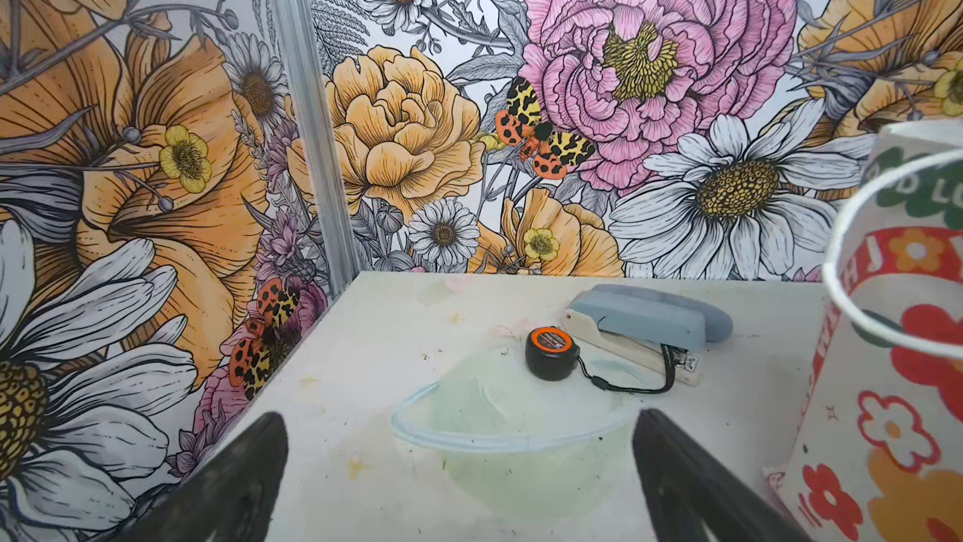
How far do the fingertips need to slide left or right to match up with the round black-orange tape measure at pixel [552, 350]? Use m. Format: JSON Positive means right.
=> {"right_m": 0.10}
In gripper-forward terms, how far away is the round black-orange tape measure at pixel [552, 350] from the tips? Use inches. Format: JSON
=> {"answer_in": 9}
